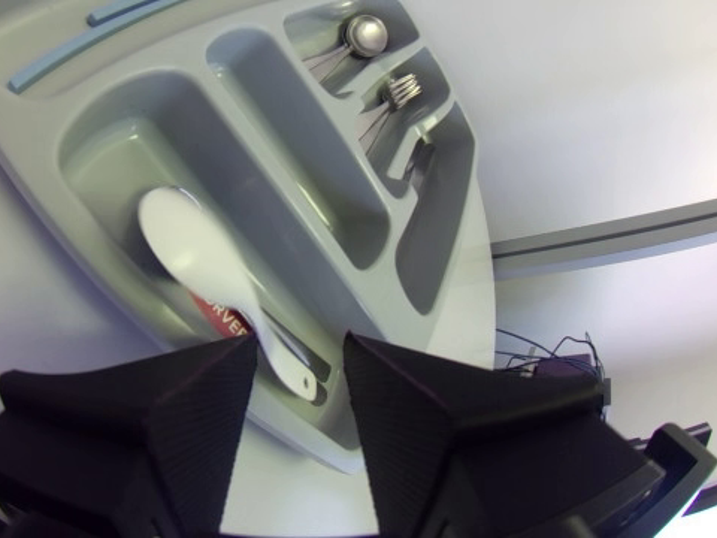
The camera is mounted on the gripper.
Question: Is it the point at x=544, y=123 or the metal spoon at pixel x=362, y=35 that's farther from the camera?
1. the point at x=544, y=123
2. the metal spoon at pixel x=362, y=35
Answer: 1

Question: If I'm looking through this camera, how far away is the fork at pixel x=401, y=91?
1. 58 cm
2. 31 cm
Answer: 2

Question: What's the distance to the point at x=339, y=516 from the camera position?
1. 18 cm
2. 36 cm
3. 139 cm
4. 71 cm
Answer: 1

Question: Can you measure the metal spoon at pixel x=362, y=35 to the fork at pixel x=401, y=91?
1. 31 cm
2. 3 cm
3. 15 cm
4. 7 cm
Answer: 4

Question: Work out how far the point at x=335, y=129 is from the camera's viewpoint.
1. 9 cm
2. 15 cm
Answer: 2

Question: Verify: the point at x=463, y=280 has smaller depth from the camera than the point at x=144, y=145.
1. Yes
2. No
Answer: 2

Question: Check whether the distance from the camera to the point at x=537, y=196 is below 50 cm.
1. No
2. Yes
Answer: 1

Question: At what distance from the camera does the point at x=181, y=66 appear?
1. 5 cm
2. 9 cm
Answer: 2

